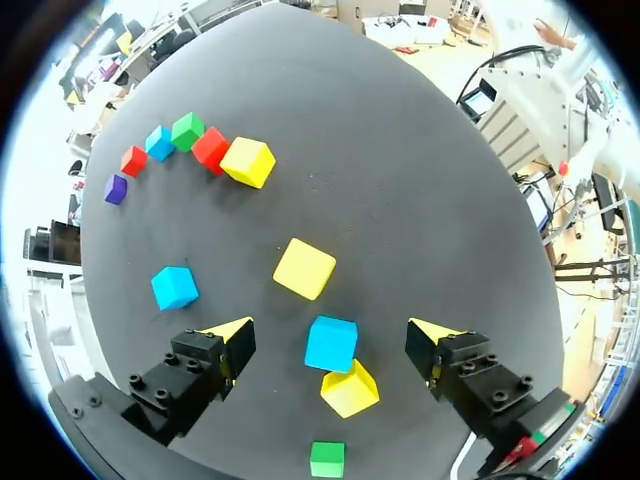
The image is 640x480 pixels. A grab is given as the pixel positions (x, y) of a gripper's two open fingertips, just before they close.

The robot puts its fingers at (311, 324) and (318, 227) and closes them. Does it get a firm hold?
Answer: No

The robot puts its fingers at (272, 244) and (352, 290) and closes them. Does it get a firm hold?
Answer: Yes

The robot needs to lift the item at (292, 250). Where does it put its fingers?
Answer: [[278, 253], [342, 286]]

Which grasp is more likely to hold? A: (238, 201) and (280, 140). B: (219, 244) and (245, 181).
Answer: A

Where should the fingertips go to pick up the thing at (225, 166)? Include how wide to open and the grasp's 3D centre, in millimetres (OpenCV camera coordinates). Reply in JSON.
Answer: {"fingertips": [[240, 201], [264, 136]], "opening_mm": 66, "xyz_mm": [-68, -69, 168]}

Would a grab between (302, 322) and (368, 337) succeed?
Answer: Yes

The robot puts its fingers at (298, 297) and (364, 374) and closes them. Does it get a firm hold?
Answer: No

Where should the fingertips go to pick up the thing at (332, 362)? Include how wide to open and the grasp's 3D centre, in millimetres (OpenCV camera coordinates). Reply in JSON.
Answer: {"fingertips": [[298, 331], [368, 344]], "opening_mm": 53, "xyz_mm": [3, 70, 145]}

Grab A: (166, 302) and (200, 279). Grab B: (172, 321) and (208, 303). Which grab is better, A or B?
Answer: A

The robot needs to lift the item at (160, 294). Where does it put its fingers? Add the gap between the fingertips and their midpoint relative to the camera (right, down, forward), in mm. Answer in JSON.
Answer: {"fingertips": [[160, 270], [206, 310]], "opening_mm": 74, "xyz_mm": [-142, 42, 161]}

